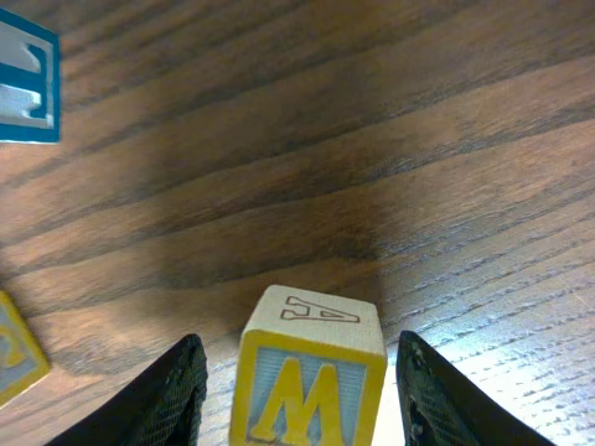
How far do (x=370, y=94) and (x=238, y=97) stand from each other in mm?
34

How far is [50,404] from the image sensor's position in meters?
0.124

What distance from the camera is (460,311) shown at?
0.107 metres

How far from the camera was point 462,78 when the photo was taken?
0.324 ft

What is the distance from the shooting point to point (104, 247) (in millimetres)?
114

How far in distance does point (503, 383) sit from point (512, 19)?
0.306 ft

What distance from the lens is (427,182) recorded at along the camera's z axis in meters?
0.103

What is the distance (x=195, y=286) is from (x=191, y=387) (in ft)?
0.116

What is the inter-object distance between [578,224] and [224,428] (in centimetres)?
11.2

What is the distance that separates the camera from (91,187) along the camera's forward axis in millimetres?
112

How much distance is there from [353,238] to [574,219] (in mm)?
55

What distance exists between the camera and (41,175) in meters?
0.113

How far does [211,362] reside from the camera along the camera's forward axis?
0.381 ft

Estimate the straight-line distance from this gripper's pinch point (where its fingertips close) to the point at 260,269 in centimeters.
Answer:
2.8

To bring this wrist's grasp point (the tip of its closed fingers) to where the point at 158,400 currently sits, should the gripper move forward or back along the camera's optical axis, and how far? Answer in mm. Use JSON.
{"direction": "back", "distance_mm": 30}

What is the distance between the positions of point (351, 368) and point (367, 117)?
6.1 cm

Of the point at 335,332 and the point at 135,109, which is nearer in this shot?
the point at 335,332

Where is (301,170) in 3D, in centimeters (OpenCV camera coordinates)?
(0.1, -1.4, 10.6)

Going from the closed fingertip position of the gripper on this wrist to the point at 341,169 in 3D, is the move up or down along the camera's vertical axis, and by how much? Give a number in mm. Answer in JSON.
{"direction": "up", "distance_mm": 48}

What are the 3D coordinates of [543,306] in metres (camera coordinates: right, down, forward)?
(0.064, 0.022, 0.105)

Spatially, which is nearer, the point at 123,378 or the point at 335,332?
the point at 335,332

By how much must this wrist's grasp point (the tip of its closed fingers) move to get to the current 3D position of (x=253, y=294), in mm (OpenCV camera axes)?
(-11, -15, 17)

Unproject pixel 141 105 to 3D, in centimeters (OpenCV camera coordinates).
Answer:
(-4.2, -3.2, 10.7)

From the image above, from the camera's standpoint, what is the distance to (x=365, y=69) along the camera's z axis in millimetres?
101

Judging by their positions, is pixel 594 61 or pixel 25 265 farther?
pixel 25 265
